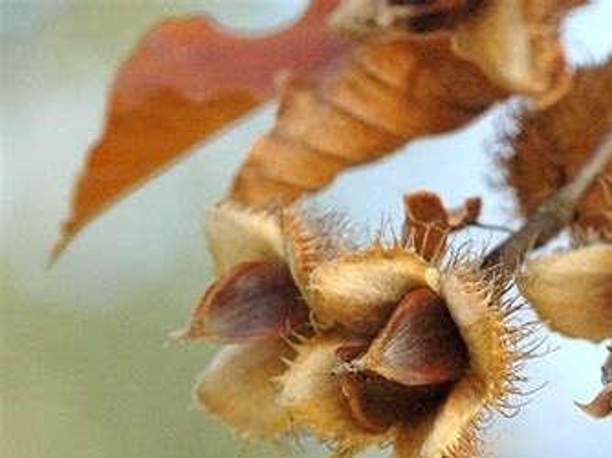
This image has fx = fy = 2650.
- How far back from the lens is the spiny husk at (475, 387)? Use a full sentence.
- The spiny husk at (475, 387) has a depth from the camera of 0.284 m.
- How distant is the curled dry leaf at (361, 116) from the spiny husk at (475, 387)? Use a full sentence.
- Measured point to point, the spiny husk at (475, 387) and the curled dry leaf at (361, 116) are 0.076 m apart.
